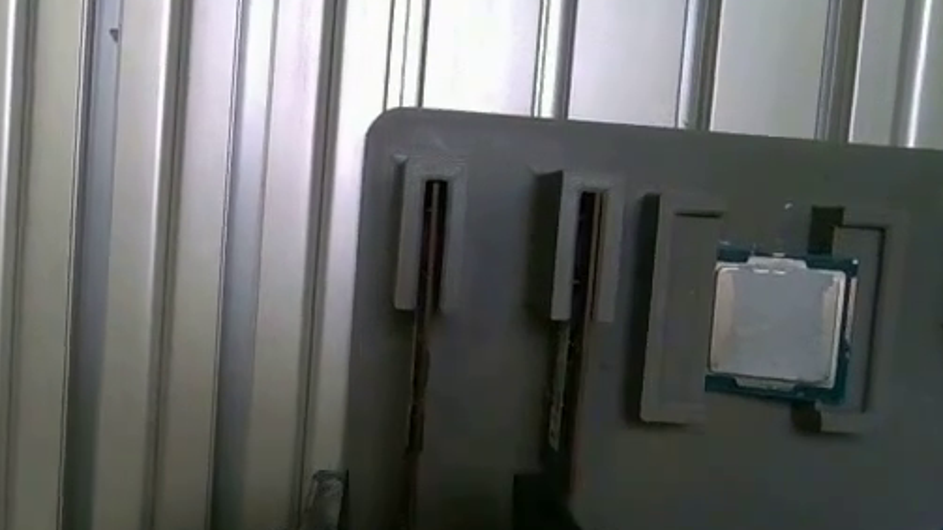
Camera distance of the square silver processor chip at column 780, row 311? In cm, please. 18.5 cm.
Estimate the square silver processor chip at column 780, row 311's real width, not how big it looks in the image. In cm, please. 3.2 cm wide.
